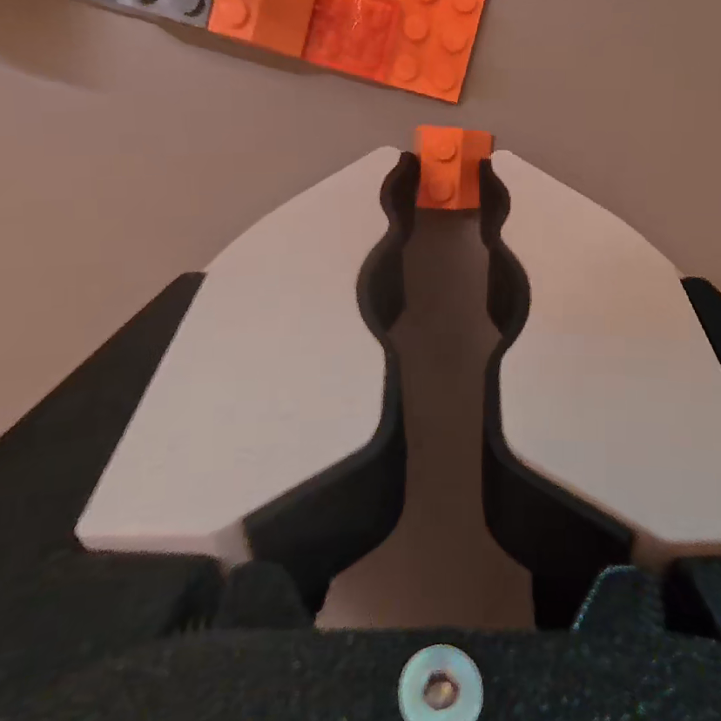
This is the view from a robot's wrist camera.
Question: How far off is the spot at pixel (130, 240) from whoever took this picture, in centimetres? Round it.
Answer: 15

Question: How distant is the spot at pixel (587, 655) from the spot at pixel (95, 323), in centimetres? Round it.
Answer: 13

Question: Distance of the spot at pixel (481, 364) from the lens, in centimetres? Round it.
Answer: 16

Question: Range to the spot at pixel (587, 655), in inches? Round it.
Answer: 2

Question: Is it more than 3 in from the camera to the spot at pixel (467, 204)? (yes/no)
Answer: Yes

